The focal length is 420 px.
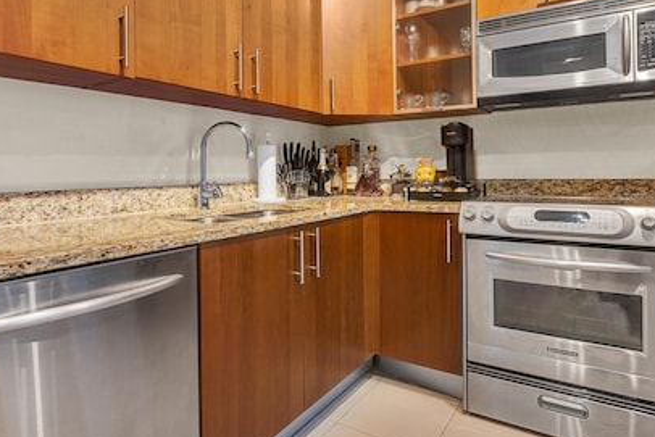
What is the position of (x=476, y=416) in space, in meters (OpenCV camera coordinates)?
(0.64, 0.84, 1.92)

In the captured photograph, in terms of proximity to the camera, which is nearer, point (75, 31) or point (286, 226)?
point (75, 31)

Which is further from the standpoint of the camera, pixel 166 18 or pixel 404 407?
pixel 404 407

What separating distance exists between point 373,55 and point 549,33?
87 cm

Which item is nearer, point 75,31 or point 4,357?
point 4,357

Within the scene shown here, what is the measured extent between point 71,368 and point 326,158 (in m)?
1.99

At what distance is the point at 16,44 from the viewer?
103 cm

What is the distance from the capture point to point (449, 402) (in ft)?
6.68

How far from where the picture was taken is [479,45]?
6.51 feet

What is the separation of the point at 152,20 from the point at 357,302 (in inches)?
57.5

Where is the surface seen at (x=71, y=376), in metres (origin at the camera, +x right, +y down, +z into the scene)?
(-0.57, 0.34, 0.96)

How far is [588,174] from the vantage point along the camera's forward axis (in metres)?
2.14

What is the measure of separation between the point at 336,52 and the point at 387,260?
1.18 meters

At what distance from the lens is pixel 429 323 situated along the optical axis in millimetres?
2005

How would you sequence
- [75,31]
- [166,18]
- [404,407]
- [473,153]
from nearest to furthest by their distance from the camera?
[75,31] → [166,18] → [404,407] → [473,153]

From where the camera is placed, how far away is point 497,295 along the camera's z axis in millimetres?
1814

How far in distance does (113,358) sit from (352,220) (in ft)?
3.75

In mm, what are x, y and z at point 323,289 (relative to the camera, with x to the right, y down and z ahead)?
(-19, 280, 1762)

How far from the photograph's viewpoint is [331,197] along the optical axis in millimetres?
2541

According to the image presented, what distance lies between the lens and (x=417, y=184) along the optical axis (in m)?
2.29

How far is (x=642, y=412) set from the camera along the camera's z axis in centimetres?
160

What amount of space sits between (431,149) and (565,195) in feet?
2.47

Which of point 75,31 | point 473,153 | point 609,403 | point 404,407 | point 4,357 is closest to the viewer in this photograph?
point 4,357
